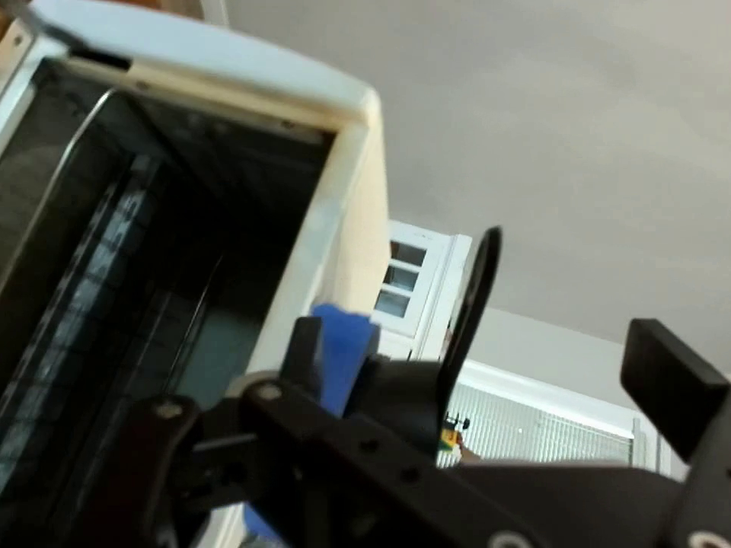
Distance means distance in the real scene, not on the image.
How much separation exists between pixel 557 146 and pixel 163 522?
1897 mm

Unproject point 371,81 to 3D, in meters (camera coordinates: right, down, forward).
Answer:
(0.019, -0.640, 1.861)

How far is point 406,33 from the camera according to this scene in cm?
169.1

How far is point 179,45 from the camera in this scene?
255mm

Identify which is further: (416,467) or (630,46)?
(630,46)

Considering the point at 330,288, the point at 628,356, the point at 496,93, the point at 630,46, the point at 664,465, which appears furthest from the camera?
the point at 664,465

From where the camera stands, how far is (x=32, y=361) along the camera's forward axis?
32.3cm

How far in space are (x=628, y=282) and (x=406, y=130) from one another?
1.05m

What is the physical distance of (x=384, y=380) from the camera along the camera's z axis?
226 mm

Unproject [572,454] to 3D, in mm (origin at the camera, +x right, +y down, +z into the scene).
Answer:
(847, 742, 2282)

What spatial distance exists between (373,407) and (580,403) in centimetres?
236.9

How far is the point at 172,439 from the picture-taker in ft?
0.32

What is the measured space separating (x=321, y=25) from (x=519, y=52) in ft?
2.05

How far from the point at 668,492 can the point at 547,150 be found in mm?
1880

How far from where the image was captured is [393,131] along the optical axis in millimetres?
1990

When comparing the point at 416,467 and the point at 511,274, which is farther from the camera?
the point at 511,274

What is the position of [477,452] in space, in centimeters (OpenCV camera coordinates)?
(45.5, 73.0, 227.5)

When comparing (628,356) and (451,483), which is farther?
(628,356)

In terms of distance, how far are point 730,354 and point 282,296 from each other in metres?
2.59

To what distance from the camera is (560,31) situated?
1.54 metres

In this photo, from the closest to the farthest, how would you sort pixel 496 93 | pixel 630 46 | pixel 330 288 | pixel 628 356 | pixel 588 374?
pixel 628 356
pixel 330 288
pixel 630 46
pixel 496 93
pixel 588 374

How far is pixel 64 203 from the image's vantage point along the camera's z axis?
1.071ft

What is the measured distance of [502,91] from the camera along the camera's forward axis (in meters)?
1.72
